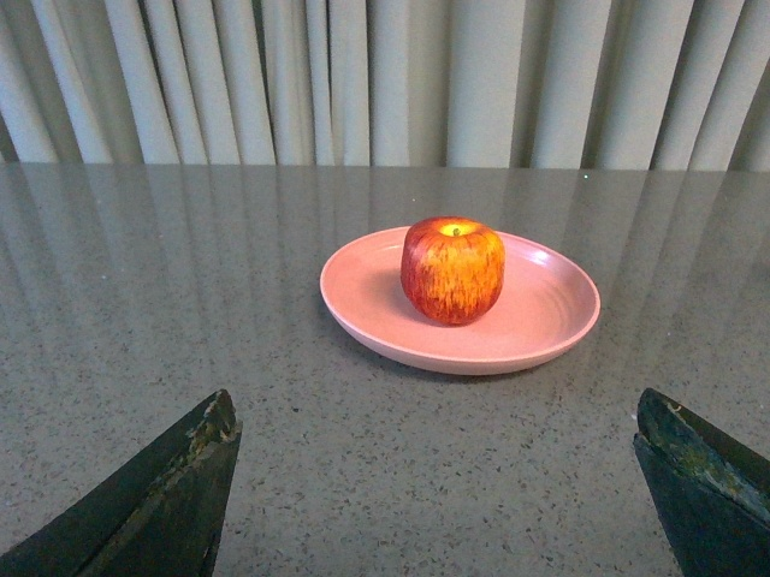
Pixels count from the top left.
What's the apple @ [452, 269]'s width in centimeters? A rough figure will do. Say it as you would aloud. seven centimetres
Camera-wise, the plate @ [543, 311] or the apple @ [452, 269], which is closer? the apple
